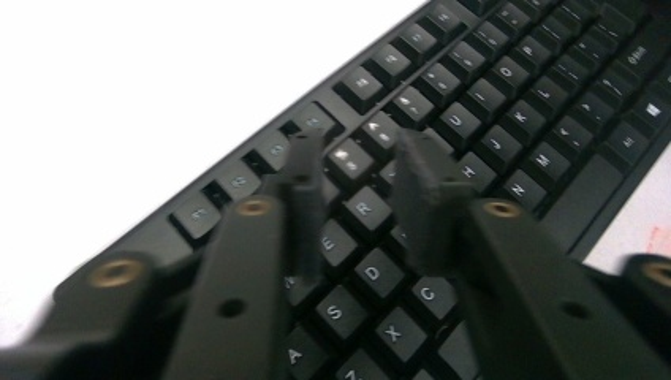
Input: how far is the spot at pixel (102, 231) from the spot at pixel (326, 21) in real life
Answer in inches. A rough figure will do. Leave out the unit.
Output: 6
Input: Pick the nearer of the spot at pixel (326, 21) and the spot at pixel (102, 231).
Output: spot at pixel (102, 231)
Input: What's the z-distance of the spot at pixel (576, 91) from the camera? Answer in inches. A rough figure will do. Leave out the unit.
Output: 6
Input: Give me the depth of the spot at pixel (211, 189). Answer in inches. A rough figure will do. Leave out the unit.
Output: 5
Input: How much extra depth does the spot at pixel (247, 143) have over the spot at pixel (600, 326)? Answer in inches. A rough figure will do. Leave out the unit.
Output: 3
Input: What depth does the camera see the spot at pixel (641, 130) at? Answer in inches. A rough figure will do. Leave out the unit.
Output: 6
